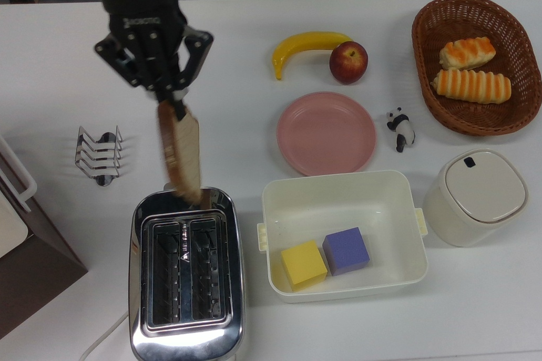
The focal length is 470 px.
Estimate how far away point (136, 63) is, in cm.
50.0
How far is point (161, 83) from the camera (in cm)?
53.1
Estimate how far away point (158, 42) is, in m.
0.479
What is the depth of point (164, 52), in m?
0.488
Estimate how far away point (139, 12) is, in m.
0.447
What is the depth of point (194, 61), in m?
0.491
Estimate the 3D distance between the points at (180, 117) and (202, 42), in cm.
10.2
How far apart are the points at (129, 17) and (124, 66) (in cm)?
7.4
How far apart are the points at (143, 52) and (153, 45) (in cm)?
1.9
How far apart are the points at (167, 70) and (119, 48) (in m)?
0.062
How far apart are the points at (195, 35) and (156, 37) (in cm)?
3.8
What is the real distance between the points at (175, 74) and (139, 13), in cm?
8.9
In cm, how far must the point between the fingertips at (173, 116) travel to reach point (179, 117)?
1.2
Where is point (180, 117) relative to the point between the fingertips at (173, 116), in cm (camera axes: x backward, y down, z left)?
0.8, 0.2, -0.9
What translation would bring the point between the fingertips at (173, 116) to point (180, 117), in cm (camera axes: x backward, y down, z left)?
0.8, 0.3, -0.9
